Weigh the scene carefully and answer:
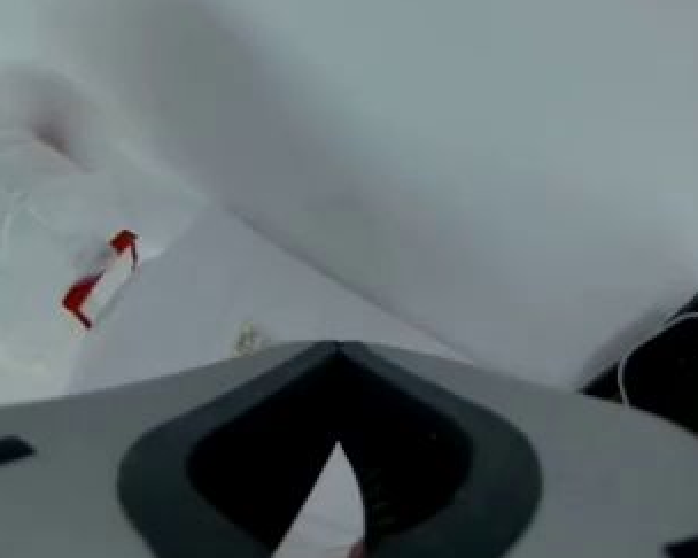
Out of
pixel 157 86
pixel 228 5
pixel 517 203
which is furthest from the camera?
pixel 517 203

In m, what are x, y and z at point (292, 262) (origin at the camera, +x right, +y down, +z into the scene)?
(-0.069, -0.018, 0.427)

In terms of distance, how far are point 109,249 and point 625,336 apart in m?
0.762

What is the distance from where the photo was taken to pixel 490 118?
1.036 ft

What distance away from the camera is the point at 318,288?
17.04 inches

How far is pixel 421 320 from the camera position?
49.7 cm

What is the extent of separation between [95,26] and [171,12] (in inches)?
4.05

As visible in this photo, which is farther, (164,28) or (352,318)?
(352,318)

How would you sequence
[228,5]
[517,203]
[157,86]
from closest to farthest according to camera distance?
1. [228,5]
2. [157,86]
3. [517,203]

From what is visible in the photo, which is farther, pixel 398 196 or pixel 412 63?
pixel 398 196

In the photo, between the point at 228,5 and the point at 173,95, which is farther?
the point at 173,95

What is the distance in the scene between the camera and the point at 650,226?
39.6cm

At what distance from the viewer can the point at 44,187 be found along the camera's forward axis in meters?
0.274

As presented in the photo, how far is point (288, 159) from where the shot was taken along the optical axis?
0.355 metres

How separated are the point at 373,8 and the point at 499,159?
0.209m

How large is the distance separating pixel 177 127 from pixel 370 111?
0.218 metres

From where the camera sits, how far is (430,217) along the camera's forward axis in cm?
39.5

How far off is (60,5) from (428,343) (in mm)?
646

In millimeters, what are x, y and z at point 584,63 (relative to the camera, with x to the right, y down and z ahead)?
(250, -205, 270)

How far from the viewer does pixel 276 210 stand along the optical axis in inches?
15.62

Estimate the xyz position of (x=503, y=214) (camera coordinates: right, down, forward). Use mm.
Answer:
(185, -69, 390)

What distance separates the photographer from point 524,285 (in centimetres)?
45.9

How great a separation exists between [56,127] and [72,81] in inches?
2.93
